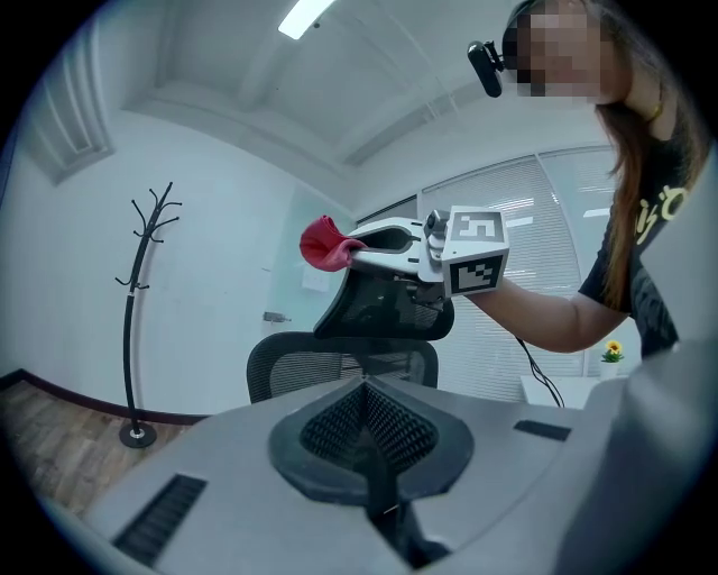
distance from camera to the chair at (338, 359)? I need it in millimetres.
329 millimetres
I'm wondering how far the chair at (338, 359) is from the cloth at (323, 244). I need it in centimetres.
23.8 centimetres
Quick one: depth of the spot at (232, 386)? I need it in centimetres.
108.1 centimetres
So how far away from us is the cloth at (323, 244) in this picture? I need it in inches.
7.8 inches
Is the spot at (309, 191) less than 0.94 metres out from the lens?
no
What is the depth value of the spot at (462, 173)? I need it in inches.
46.3 inches
